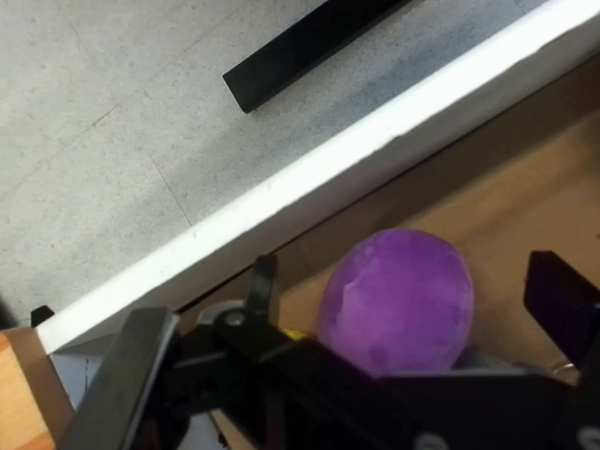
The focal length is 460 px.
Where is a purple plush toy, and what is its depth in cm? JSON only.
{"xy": [400, 300], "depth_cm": 15.9}
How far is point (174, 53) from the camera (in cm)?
77.1
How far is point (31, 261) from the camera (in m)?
0.819
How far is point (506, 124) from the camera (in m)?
0.207
